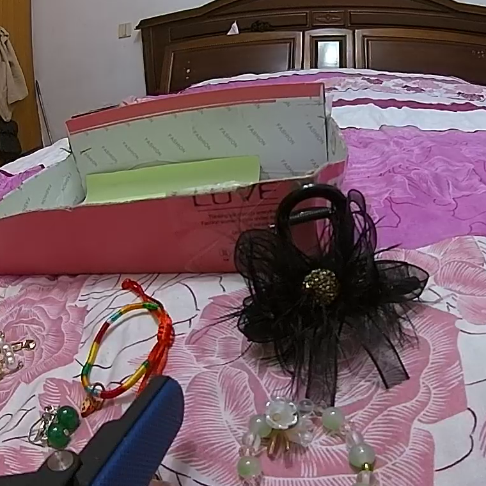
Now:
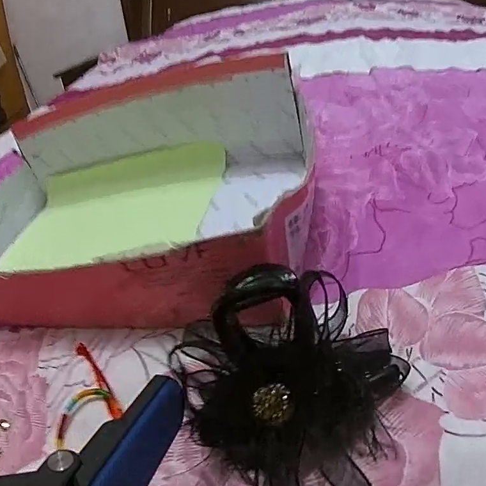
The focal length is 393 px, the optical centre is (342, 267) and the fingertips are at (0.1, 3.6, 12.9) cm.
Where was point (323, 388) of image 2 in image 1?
[361, 283]
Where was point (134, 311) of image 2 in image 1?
[186, 253]
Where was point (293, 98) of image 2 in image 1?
[324, 123]
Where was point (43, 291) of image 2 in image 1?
[103, 228]
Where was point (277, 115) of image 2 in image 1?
[309, 137]
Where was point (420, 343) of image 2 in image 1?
[434, 275]
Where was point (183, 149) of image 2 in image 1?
[222, 161]
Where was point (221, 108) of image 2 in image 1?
[262, 126]
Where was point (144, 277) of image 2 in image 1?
[208, 214]
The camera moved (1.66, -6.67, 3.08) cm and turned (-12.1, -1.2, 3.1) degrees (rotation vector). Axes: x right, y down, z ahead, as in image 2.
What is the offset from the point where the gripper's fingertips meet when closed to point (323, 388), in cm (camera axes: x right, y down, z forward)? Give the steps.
In image 1: (361, 283)
Lens distortion: small
Without the rotation = (361, 283) rotated by (12.1, 1.2, -3.1) degrees = (368, 198)
Parallax in y = 198 − 388 = -190 px
Pixels from centre = 198 − 267 = -69 px
Depth = (focal length × move down − pixels from centre × move ahead) ÷ parallax = (393 × (-6.67) − (-69) × 3.08) ÷ (-190) = (-2621.31 − (-212.52)) ÷ (-190) = -2408.79 ÷ (-190) = 12.7 cm
Right of the camera = (x − centre x) × depth ÷ focal length = (323 − 342) × 12.7 ÷ 393 = -0.6 cm
Down from the camera = (y − centre y) × depth ÷ focal length = (388 − 267) × 12.7 ÷ 393 = 3.9 cm
From the fingertips = (right, down, depth) − fingertips = (-0.6, 3.9, 12.7) − (0.1, 3.6, 12.9) = (-0.7, 0.3, -0.2) cm
Between the fingers? yes
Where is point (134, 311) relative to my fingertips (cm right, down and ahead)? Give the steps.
In image 1: (186, 253)
Lens distortion: significant, but it mostly cancels in the depth
Without the rotation = (186, 253) rotated by (12.1, 1.2, -3.1) degrees = (188, 177)
Parallax in y = 177 − 311 = -134 px
Pixels from centre = 177 − 267 = -90 px
Depth = (focal length × move down − pixels from centre × move ahead) ÷ parallax = (393 × (-6.67) − (-90) × 3.08) ÷ (-134) = (-2621.31 − (-277.2)) ÷ (-134) = -2344.11 ÷ (-134) = 17.5 cm
Right of the camera ≈ -10.4 cm
Down from the camera ≈ 2.2 cm
From the fingertips = (right, down, depth) − fingertips = (-10.4, 2.2, 17.5) − (0.1, 3.6, 12.9) = (-10.5, -1.4, 4.6) cm
Between the fingers? no
